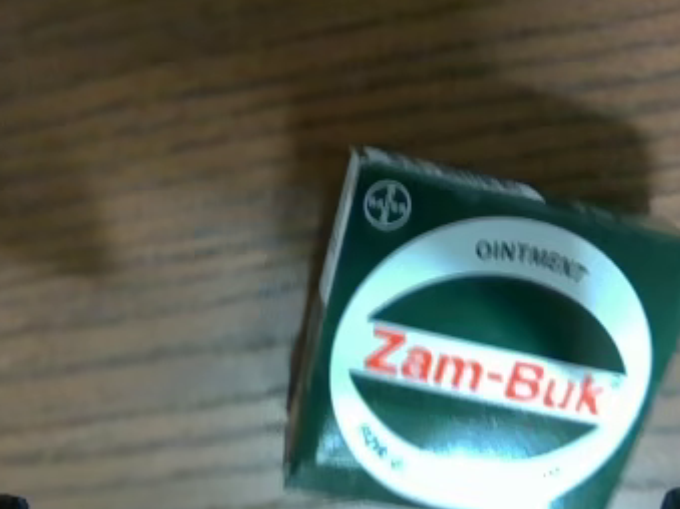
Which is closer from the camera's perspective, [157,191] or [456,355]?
[456,355]

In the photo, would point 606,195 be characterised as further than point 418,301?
Yes

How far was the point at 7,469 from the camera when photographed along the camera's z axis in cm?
14.7

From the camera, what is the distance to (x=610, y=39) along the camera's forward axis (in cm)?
12.6

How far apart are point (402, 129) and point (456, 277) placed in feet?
0.118

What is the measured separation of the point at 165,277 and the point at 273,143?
0.036m

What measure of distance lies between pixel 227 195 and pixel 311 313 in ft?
0.097

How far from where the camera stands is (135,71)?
126 millimetres

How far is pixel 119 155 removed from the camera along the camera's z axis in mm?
130

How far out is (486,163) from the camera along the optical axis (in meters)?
0.131

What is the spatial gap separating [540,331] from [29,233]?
4.03 inches

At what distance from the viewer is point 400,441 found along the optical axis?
0.377 feet

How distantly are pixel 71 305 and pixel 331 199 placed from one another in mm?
60

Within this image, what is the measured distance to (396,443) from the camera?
0.377 feet

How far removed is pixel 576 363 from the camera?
112mm

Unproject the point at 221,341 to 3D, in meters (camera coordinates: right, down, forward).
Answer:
(-0.026, 0.019, 0.140)

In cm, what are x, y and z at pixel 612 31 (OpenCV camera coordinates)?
(5.1, -4.2, 12.5)

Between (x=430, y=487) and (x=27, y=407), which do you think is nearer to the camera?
(x=430, y=487)

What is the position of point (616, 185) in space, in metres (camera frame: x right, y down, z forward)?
(0.056, -0.014, 0.133)

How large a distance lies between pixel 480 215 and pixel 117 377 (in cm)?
8.7

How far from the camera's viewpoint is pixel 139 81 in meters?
0.126
